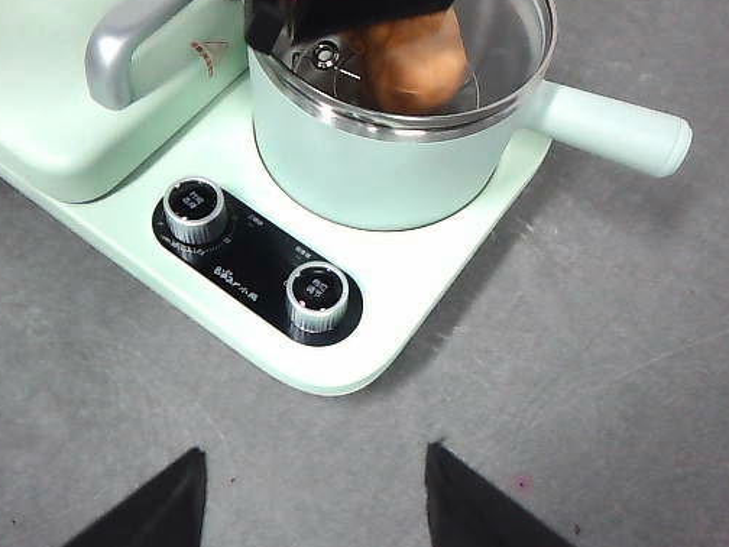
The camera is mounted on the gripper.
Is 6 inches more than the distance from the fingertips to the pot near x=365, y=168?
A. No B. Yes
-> A
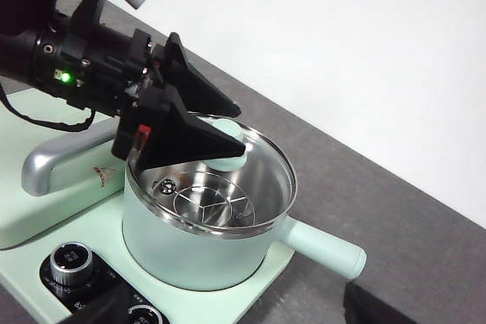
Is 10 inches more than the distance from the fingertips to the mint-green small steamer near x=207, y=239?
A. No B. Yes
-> B
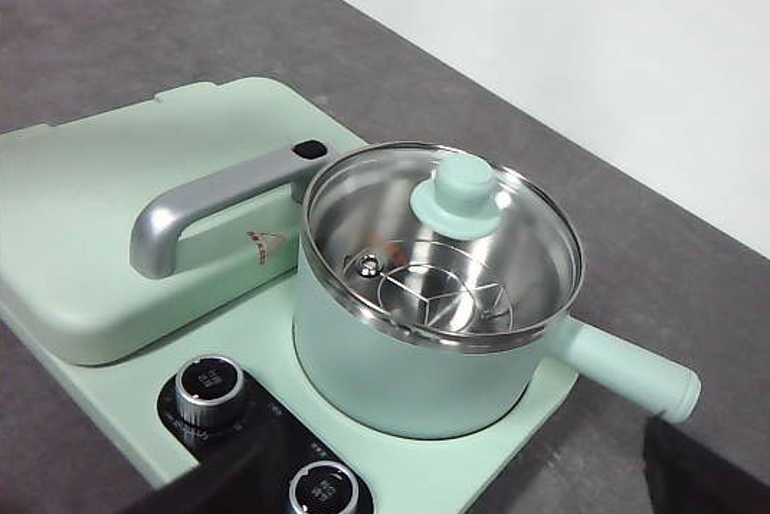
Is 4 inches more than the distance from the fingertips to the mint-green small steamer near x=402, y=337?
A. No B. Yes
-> A
